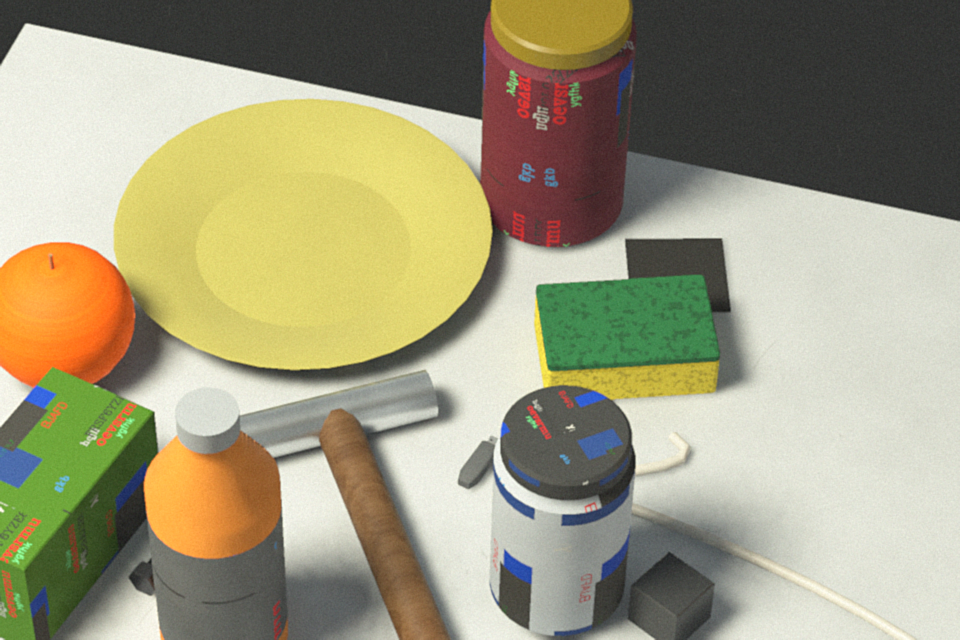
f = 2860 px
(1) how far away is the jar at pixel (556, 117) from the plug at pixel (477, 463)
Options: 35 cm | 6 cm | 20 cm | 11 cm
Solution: 20 cm
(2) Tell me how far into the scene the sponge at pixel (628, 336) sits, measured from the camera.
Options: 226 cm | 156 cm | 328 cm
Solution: 156 cm
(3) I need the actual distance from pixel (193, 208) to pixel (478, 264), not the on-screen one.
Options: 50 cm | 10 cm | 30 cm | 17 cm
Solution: 17 cm
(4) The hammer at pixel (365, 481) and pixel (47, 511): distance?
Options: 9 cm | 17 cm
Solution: 17 cm
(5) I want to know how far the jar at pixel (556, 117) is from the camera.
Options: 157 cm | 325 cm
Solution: 157 cm
